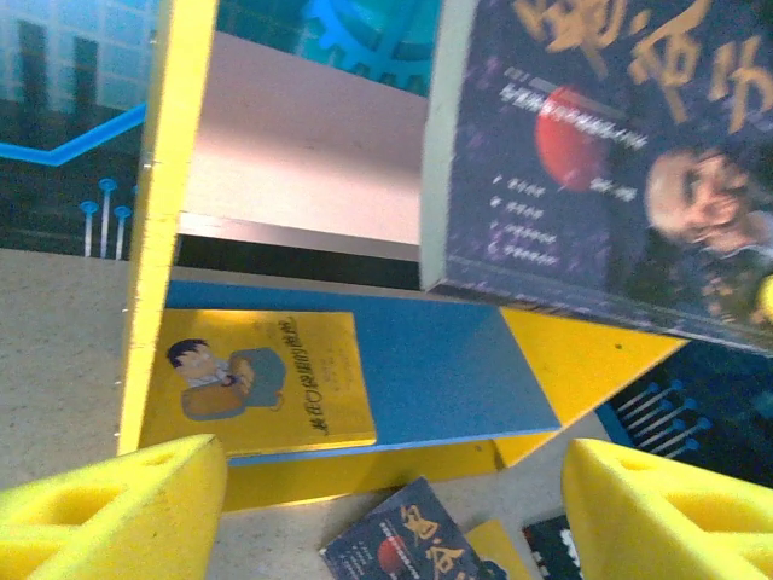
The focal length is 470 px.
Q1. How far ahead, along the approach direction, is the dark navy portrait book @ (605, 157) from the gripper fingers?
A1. Roughly 11.8 cm

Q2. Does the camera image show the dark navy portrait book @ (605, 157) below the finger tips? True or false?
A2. False

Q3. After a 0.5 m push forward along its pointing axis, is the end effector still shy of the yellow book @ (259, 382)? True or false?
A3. False

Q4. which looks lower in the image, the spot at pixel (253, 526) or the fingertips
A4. The spot at pixel (253, 526)

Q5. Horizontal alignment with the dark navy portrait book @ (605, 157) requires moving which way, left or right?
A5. Right

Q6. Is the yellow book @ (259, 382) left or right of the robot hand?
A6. Left

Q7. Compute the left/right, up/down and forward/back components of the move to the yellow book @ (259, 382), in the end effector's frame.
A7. Left 12.6 cm, then down 20.4 cm, then forward 28.2 cm

